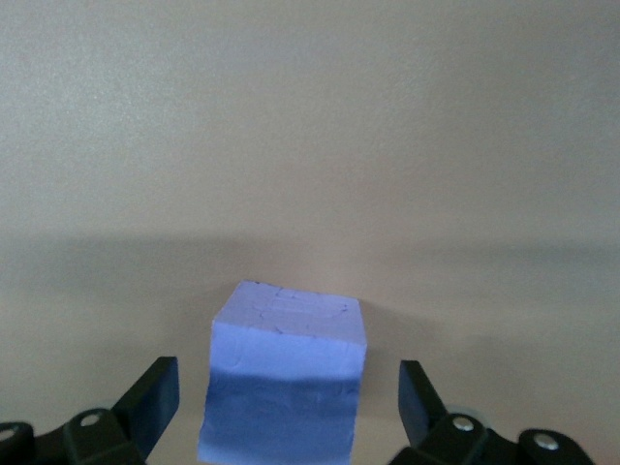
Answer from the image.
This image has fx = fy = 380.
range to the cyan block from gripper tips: 3.5 cm
